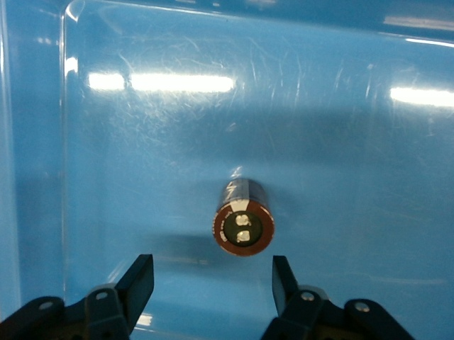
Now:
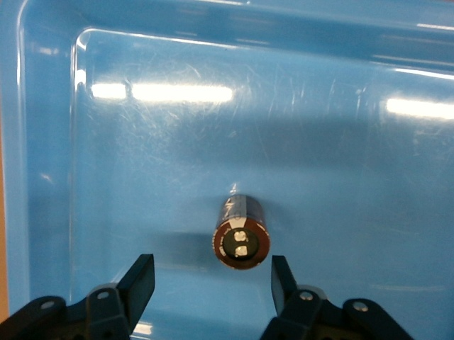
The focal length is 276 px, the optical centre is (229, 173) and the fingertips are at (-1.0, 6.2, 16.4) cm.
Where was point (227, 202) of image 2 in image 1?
[228, 186]
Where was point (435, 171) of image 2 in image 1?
[451, 152]
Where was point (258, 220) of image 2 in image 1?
[262, 203]
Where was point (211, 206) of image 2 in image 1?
[211, 191]
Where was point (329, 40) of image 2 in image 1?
[340, 7]
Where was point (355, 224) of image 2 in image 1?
[361, 211]
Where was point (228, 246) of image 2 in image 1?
[230, 230]
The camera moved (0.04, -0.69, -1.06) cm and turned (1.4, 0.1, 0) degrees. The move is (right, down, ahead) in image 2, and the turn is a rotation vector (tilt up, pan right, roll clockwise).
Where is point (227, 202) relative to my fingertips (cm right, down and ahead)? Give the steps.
Match in image 1: (228, 186)
Lens distortion: small
With the camera's turn undone = (228, 186) rotated by (-1.4, -0.1, 0) degrees = (228, 193)
Shift in y = 193 − 202 = -9 px, too small to triangulate
Estimated depth ≈ 17.7 cm
Right of the camera = (x − centre x) × depth ÷ focal length = (227 − 229) × 17.7 ÷ 276 = -0.1 cm
Down from the camera = (y − centre y) × depth ÷ focal length = (202 − 173) × 17.7 ÷ 276 = 1.9 cm
Offset = (right, down, depth) − fingertips = (-0.1, 1.9, 17.7) − (-1.0, 6.2, 16.4) = (0.9, -4.3, 1.3) cm
Would closing now pinch that exact spot? no
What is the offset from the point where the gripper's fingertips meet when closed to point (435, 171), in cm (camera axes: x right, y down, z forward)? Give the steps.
Match in image 1: (451, 152)
Lens distortion: small
With the camera's turn undone = (451, 152) rotated by (-1.4, -0.1, 0) degrees = (450, 159)
Shift in x = 450 − 435 = 15 px
Pixels from centre = 450 − 229 = 221 px
Depth = (focal length × move right − pixels from centre × move ahead) ÷ shift = (276 × 0.04 − 221 × (-1.06)) ÷ 15 = (11.04 − (-234.26)) ÷ 15 = 245.3 ÷ 15 = 16.4 cm
Right of the camera ≈ 12.5 cm
Down from the camera ≈ -0.1 cm
Offset = (right, down, depth) − fingertips = (12.5, -0.1, 16.4) − (-1.0, 6.2, 16.4) = (13.5, -6.3, 0.0) cm
Would closing now pinch that exact spot? no
